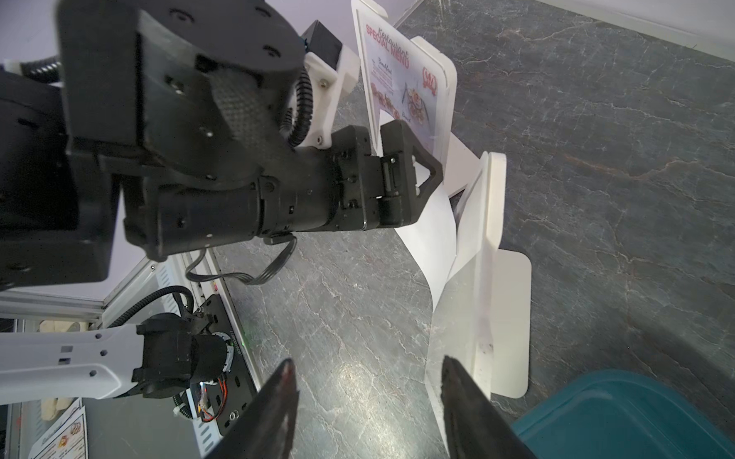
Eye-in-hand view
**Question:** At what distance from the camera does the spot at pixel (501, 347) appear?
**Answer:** 12.5 in

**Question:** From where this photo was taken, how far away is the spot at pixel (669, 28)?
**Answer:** 13.9 in

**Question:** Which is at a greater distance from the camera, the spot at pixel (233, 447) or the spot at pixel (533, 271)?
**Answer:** the spot at pixel (533, 271)

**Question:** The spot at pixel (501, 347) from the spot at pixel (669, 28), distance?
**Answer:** 17.3 in

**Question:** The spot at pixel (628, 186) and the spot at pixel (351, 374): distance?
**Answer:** 15.7 in

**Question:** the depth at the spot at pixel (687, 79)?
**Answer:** 13.1 in

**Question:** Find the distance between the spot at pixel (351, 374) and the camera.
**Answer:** 14.8 in

